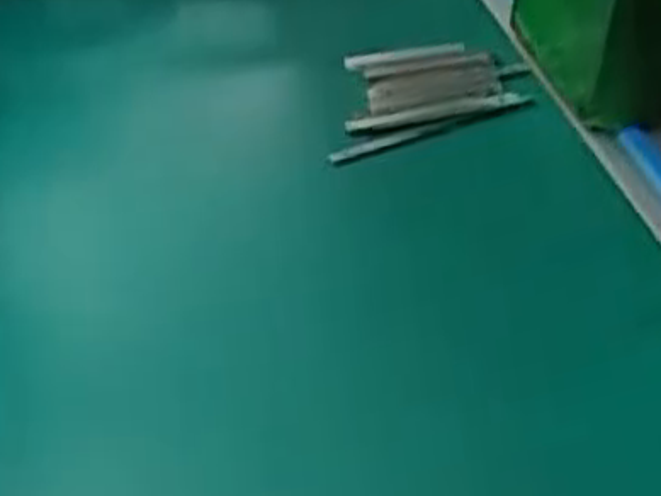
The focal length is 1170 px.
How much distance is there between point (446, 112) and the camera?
1.861 ft

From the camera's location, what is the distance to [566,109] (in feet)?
1.862

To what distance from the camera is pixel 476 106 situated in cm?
57.1

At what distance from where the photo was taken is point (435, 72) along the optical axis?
596 mm
